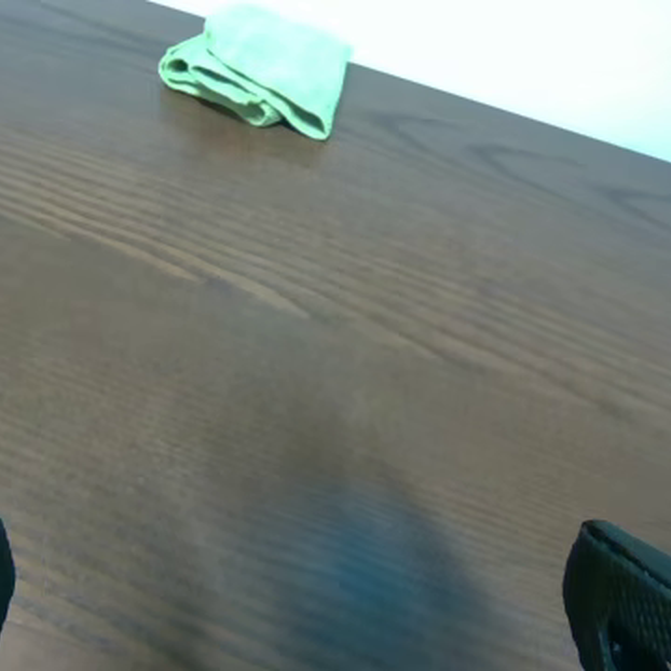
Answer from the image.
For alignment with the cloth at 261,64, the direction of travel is left.
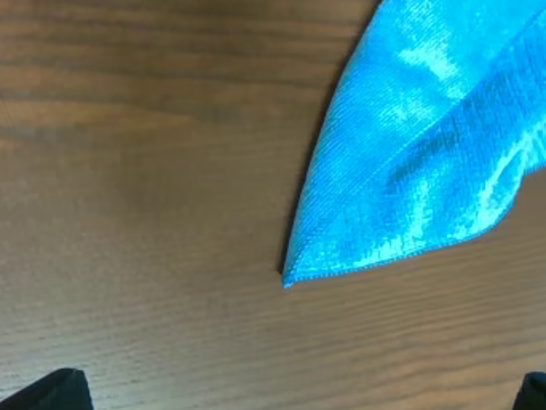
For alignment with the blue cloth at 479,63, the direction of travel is right.
